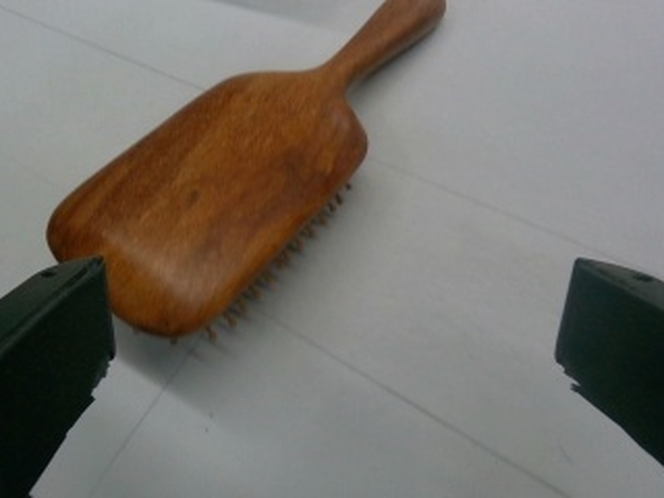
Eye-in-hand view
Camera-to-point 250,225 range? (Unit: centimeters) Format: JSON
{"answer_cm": 16.0}
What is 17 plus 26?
It's 43.
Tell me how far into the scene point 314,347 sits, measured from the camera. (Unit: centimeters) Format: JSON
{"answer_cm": 18.6}
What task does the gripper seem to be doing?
Probably reaching to pick up a hairbrush.
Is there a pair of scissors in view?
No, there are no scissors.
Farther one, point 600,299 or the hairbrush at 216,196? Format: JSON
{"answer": "hairbrush at 216,196"}
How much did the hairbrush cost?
I can't tell the hairbrush's price from the photo.
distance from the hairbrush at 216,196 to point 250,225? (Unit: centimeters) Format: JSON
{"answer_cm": 1.7}
